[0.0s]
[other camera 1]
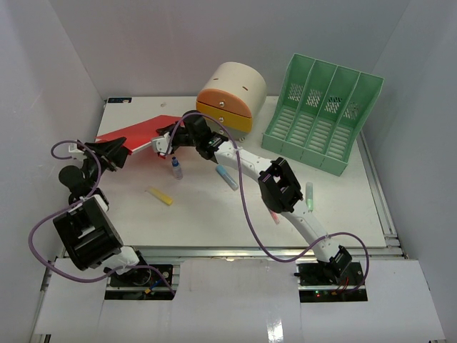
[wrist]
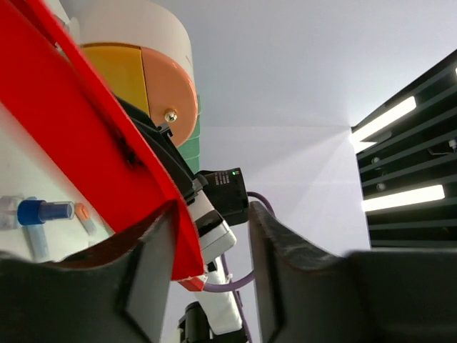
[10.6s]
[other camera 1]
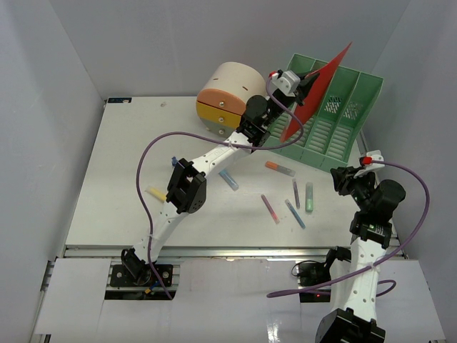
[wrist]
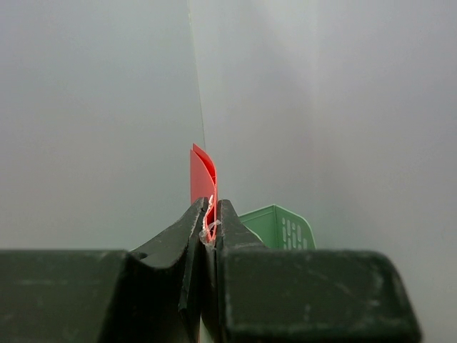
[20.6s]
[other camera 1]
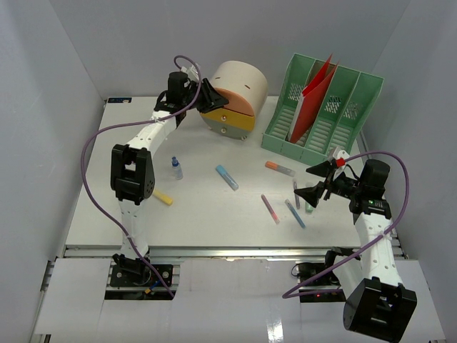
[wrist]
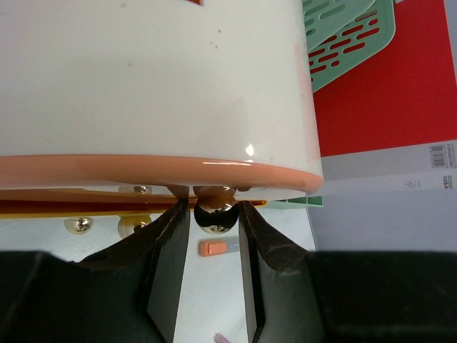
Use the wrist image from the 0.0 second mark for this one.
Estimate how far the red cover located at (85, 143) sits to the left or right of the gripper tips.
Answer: 6.1cm to the left.
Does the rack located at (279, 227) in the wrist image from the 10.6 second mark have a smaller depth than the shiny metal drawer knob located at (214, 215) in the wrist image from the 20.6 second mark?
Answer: Nope.
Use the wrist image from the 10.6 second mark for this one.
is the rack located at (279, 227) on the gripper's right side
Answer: Yep.
